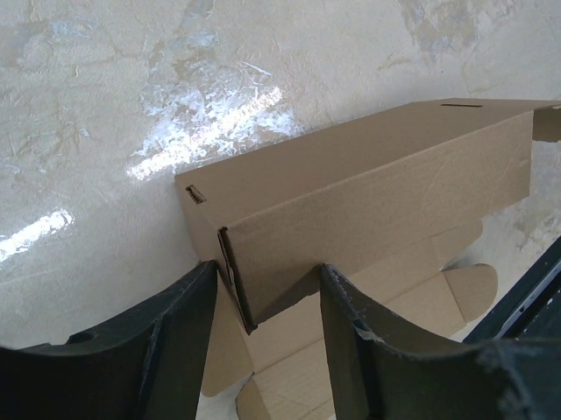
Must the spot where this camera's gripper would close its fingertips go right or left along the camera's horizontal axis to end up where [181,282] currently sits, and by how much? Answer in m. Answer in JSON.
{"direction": "left", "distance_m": 0.027}

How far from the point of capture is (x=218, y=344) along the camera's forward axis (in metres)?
0.211

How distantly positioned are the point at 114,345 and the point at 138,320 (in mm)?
20

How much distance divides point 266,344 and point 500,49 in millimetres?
328

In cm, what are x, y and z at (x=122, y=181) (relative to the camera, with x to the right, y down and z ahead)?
(-9.6, -1.8, 19.9)

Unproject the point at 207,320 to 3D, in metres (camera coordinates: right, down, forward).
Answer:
(-0.029, 0.040, 0.127)

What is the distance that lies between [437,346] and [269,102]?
19.8 centimetres

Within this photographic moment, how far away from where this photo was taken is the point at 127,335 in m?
0.073

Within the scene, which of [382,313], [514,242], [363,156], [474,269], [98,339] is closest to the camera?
[98,339]

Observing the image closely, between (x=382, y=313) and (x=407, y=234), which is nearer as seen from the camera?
(x=382, y=313)

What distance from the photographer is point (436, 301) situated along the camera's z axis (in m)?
0.267

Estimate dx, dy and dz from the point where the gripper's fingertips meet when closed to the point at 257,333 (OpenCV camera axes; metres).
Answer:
(-0.011, 0.055, 0.074)

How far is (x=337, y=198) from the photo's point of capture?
13.9 centimetres

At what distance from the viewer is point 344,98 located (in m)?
0.252

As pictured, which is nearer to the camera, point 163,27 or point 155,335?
point 155,335

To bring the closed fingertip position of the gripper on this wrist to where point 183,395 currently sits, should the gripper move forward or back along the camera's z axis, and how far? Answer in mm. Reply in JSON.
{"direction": "back", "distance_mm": 51}

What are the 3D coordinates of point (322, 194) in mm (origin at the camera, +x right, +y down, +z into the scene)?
(14, -7, 135)

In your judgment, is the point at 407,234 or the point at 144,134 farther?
the point at 144,134

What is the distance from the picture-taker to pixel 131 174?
20.1 cm

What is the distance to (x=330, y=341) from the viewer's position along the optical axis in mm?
110

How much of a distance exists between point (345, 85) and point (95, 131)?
0.559 feet

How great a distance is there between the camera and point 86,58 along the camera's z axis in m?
0.192

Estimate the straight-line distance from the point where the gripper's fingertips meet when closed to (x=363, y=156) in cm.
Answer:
6.8

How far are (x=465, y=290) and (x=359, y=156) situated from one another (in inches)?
7.22

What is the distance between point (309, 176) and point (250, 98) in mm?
103

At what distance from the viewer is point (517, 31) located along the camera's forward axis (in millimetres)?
317

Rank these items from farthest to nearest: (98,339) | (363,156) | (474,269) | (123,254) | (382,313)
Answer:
(474,269) > (123,254) > (363,156) > (382,313) > (98,339)
